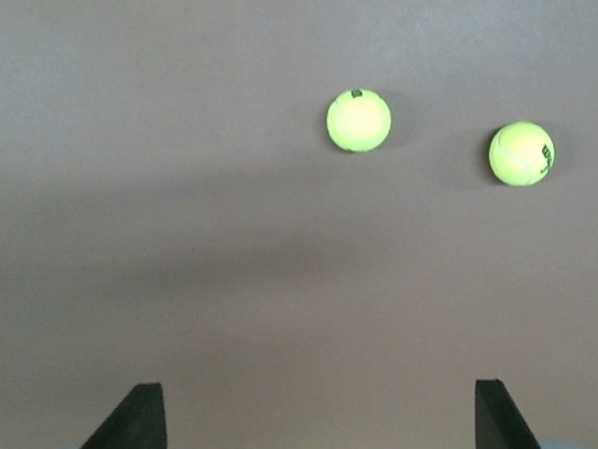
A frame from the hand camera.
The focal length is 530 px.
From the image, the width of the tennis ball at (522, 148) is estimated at 6.5 centimetres.
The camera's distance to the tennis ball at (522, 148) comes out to 54.4 centimetres.
